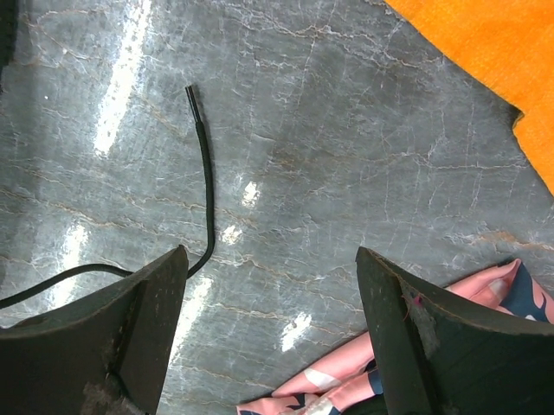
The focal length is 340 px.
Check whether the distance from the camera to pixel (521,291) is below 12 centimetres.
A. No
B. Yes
A
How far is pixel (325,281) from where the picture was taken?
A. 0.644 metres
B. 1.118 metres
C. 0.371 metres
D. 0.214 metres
D
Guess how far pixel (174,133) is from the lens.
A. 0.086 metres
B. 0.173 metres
B
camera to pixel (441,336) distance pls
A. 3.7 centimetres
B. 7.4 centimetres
B
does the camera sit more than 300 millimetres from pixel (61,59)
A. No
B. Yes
A
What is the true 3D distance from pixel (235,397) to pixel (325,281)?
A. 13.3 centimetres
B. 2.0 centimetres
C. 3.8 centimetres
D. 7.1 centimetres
A
